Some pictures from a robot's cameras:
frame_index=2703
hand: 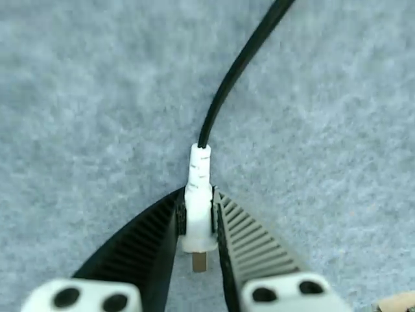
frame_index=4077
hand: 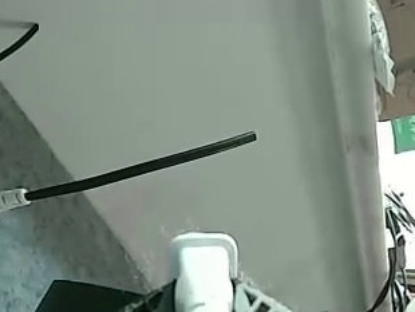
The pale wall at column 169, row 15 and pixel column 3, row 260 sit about 0.207 meters from each other.
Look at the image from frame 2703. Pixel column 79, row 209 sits 0.124 meters from the camera.
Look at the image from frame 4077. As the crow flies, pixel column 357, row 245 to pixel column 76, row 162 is 0.336 meters.
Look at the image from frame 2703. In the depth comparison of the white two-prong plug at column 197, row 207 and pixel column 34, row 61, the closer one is pixel column 34, row 61.
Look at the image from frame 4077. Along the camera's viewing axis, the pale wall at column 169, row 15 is 0.449 meters out.
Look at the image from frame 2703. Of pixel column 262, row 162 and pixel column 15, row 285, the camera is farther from pixel column 15, row 285.
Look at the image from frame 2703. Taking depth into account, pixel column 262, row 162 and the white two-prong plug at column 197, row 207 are 0.033 meters apart.
